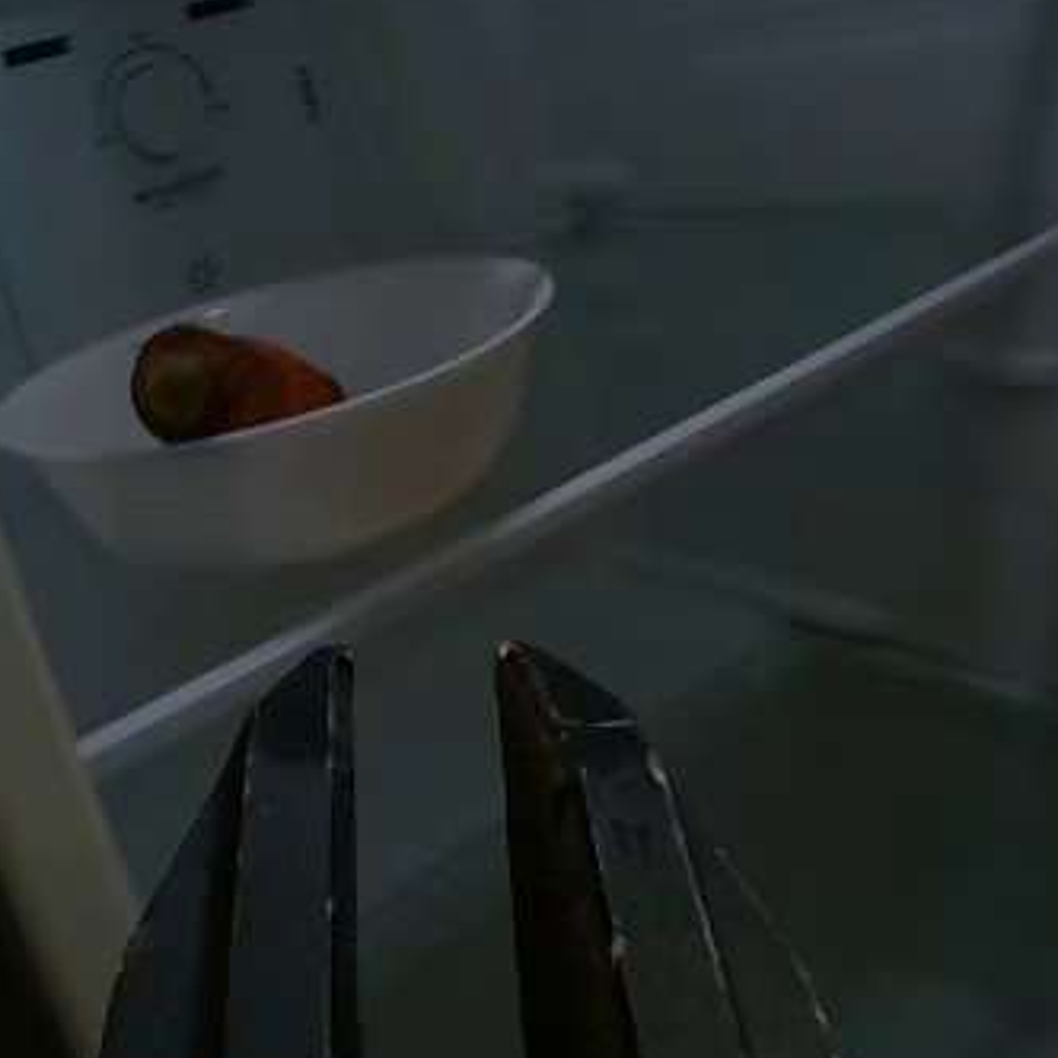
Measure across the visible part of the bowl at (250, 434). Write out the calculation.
True size ≈ 12.7 cm
Opposite edges: (52, 487), (526, 361)
Size in pixels = sqrt((526 - 52)^2 + (487 - 361)^2) = 490 px
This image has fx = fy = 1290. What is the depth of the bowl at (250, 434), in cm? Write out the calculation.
Depth = focal length * true size / size in pixels = 1290 * 12.7 / 490 = 33.4 cm
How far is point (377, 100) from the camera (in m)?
0.626
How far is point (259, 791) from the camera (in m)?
0.085
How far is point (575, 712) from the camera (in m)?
0.089
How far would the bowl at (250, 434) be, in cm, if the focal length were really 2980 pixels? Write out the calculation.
Depth = focal length * true size / size in pixels = 2980 * 12.7 / 490 = 77.2 cm
